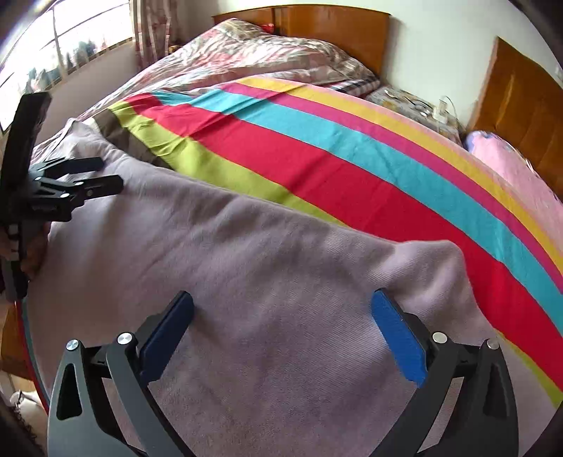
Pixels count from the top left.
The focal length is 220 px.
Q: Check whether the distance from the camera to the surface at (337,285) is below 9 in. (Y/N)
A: Y
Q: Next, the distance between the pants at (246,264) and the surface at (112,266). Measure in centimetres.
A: Just about 10.3 cm.
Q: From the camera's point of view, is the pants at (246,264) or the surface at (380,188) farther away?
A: The surface at (380,188) lies farther out.
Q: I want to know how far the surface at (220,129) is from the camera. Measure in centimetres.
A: Depth: 23.2 cm.
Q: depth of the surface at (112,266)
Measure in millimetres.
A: Close to 121 mm.
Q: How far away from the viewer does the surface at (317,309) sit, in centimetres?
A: It's 10.9 cm away.
